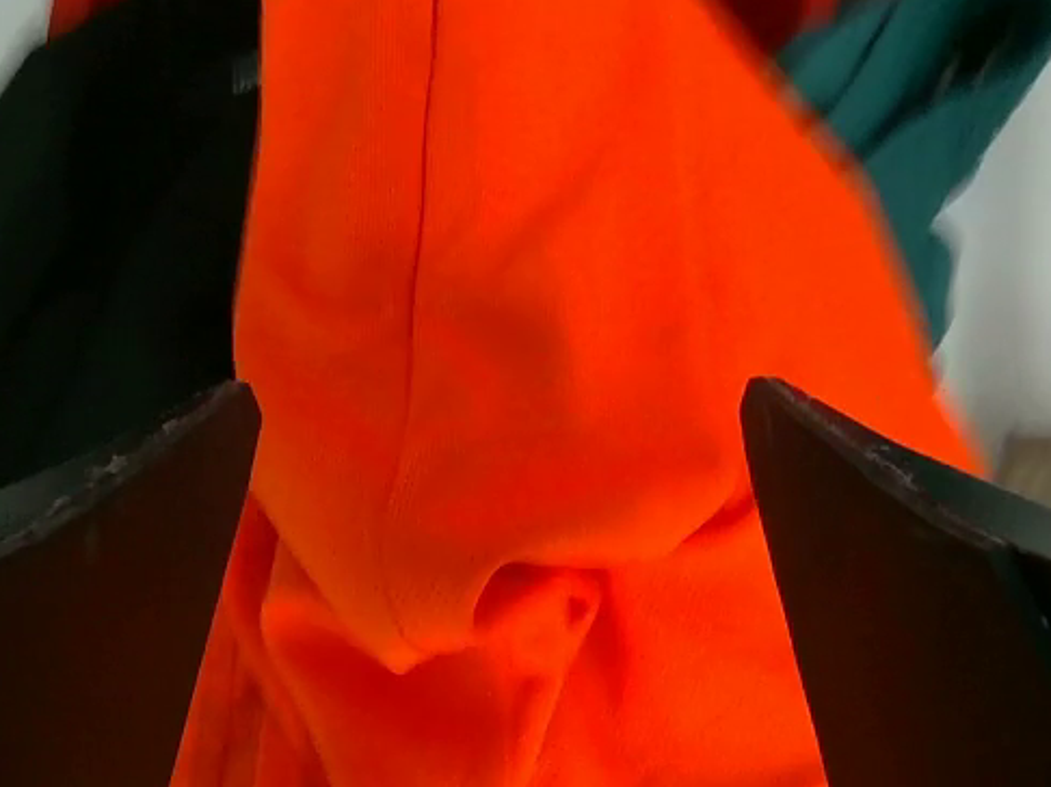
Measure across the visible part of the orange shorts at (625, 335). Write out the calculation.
True span ≈ 18.4 cm
Edges: (237, 296), (930, 367)
Span in the image = √((930 − 237)² + (367 − 296)²) = 697 px
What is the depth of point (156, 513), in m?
0.11
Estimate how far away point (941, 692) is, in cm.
8.3
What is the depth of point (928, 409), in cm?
22.5
